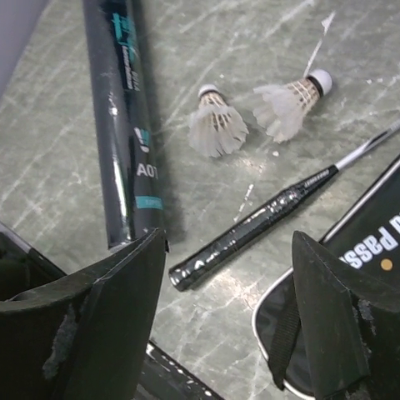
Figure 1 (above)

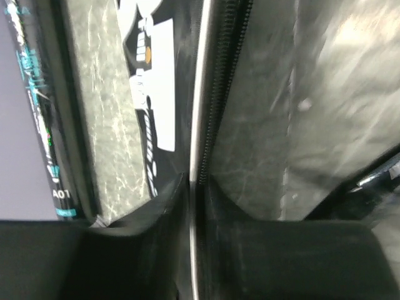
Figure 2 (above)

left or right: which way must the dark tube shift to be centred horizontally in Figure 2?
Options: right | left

right

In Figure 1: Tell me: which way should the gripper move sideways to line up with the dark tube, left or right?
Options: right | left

left

